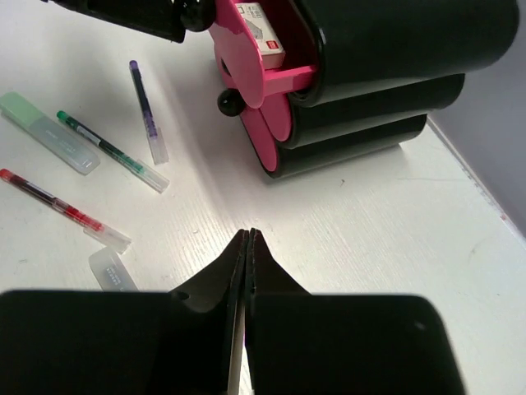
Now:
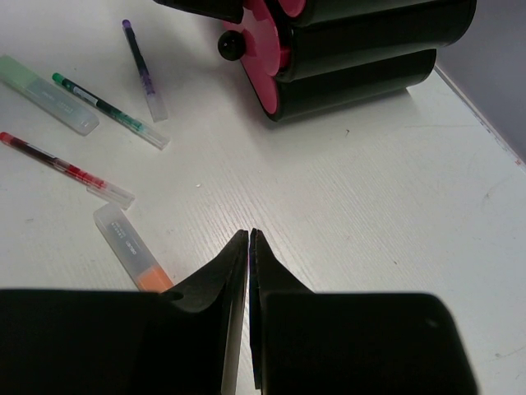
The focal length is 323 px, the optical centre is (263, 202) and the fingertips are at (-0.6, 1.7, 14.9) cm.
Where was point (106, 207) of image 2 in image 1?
[102, 251]
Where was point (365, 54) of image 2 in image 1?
[363, 122]
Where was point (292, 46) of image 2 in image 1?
[294, 116]
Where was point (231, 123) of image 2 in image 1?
[229, 173]
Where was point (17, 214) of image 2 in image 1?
[11, 254]
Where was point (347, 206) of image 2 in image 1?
[339, 257]
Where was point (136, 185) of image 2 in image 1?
[132, 228]
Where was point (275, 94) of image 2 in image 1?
[275, 154]
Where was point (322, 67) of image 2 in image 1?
[323, 134]
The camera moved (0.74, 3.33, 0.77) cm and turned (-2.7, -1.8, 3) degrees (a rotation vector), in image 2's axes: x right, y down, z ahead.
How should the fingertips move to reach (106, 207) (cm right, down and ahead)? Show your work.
In image 1: (102, 251)
Lens distortion: small
With the camera's turn undone = (102, 251) rotated by (2.7, 1.8, -3) degrees = (118, 243)
Shift in y = 243 - 207 = 36 px
Pixels from centre = 243 - 202 = 41 px
Depth = (focal length * move down - pixels from centre * move ahead) / shift = (323 * 3.33 - 41 * 0.77) / 36 = (1075.59 - 31.57) / 36 = 1044.02 / 36 = 29.0 cm
Right of the camera = (x - centre x) * depth / focal length = (106 - 263) * 29.0 / 323 = -14.1 cm
Down from the camera = (y - centre y) * depth / focal length = (207 - 202) * 29.0 / 323 = 0.4 cm
Offset = (right, down, depth) - fingertips = (-14.1, 0.4, 29.0) - (-0.6, 1.7, 14.9) = (-13.5, -1.3, 14.1) cm
Between the fingers? no
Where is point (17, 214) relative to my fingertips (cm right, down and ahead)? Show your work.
In image 1: (11, 254)
Lens distortion: small
With the camera's turn undone = (11, 254) rotated by (2.7, 1.8, -3) degrees = (31, 250)
Shift in y = 250 - 214 = 36 px
Pixels from centre = 250 - 202 = 48 px
Depth = (focal length * move down - pixels from centre * move ahead) / shift = (323 * 3.33 - 48 * 0.77) / 36 = (1075.59 - 36.96) / 36 = 1038.63 / 36 = 28.9 cm
Right of the camera ~ -22.3 cm
Down from the camera ~ 1.1 cm
Offset = (right, down, depth) - fingertips = (-22.3, 1.1, 28.9) - (-0.6, 1.7, 14.9) = (-21.7, -0.6, 14.0) cm
Between the fingers? no
